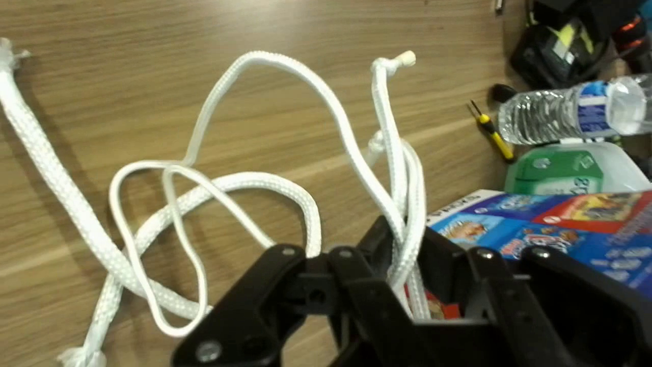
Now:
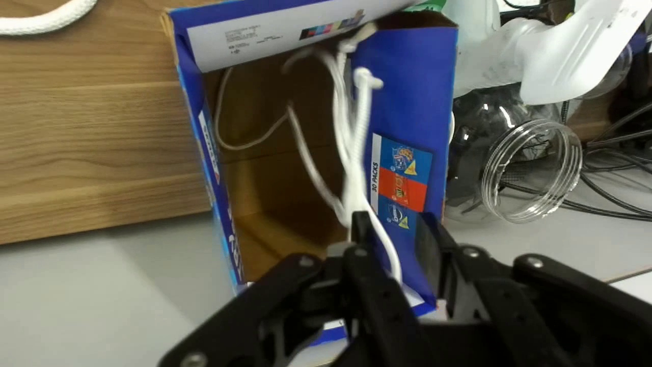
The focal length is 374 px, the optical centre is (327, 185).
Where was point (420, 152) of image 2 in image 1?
out of view
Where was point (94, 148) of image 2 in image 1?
out of view
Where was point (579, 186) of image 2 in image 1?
out of view
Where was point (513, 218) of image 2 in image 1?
out of view
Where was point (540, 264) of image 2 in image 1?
on the gripper
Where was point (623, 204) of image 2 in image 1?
out of view
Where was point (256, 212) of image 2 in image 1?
out of view
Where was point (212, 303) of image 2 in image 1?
out of view
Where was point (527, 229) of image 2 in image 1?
out of view
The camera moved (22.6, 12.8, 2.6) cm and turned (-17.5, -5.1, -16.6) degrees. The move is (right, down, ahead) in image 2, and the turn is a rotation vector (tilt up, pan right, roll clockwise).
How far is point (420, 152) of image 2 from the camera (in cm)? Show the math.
In image 1: out of view, so can't triangulate
Depth ≈ 26.8 cm
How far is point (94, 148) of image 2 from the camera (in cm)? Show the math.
In image 1: out of view, so can't triangulate
Depth ≈ 39.7 cm
